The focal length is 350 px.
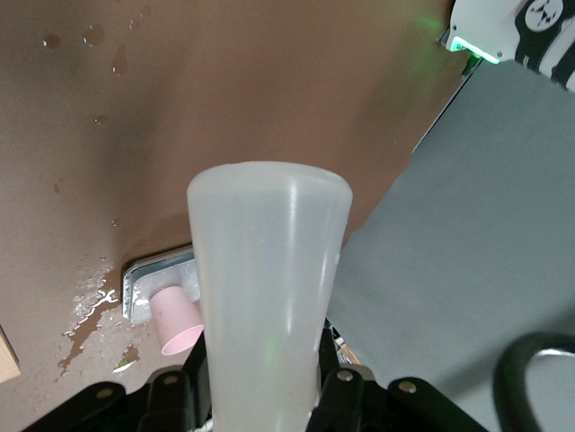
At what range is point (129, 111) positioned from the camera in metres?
0.334

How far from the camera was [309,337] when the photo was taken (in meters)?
0.132

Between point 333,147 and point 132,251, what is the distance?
0.363 metres

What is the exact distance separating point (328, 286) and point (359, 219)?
2.796 ft

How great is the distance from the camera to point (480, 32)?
48.3 cm

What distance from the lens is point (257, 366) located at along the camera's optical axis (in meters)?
0.127

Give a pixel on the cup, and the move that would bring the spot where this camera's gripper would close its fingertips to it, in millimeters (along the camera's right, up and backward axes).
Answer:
[176,320], offset (-152, -89, -335)

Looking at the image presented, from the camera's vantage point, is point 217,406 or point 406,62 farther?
point 406,62

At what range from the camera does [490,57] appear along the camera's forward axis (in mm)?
501

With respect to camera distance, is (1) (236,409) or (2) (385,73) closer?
(1) (236,409)

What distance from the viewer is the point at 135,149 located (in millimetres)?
371

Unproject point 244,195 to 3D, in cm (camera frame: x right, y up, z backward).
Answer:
(-1.6, 0.8, -12.7)

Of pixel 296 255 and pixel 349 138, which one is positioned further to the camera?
pixel 349 138

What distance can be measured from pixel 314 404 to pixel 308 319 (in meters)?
0.034

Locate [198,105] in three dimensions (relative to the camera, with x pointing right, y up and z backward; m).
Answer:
(-0.099, 0.121, -0.376)

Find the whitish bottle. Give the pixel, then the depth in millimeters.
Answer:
(269,289), 127 millimeters

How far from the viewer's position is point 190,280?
1.876 feet

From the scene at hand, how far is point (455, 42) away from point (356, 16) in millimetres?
216

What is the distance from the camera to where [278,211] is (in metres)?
0.126
